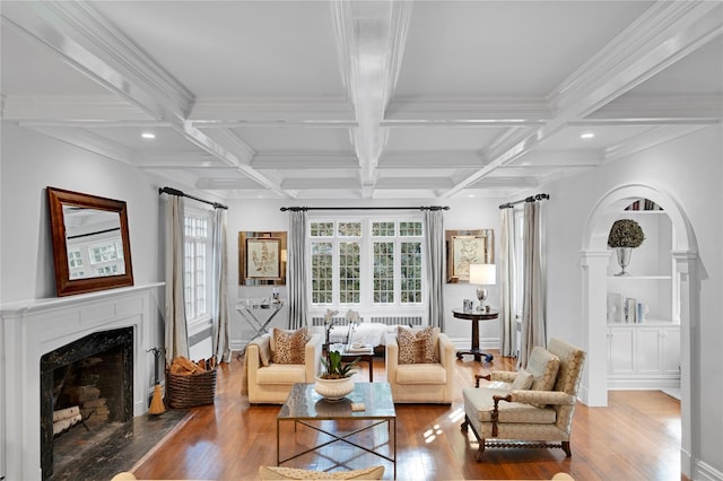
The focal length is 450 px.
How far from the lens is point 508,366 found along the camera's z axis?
6.87 meters

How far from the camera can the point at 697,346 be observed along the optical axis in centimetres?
342

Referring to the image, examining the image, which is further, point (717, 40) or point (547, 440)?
point (547, 440)

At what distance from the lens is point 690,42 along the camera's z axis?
1896mm

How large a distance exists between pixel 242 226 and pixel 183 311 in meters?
2.67

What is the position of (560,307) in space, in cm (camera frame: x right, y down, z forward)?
(252, 85, 574)

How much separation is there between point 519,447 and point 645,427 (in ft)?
5.12

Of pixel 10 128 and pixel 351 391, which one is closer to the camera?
pixel 10 128

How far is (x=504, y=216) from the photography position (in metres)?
7.55

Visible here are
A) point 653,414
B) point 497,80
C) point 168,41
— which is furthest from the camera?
point 653,414

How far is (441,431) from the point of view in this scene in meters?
4.32

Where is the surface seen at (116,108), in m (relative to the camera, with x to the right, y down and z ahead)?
(-1.62, -0.87, 3.01)

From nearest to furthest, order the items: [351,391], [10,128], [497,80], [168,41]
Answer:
[168,41] < [497,80] < [10,128] < [351,391]

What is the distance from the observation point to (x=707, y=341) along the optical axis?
331 centimetres

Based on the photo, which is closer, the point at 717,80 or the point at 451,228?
the point at 717,80

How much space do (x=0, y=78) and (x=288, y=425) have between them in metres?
3.61

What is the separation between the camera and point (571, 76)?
2.62 metres

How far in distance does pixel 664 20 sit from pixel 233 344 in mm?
7459

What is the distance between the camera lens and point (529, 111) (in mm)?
3006

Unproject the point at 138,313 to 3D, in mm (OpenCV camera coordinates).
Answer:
(-2331, 761, 4750)

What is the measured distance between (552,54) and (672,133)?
77.4 inches

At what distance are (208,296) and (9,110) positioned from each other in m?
4.61

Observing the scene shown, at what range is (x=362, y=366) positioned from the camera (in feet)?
22.2
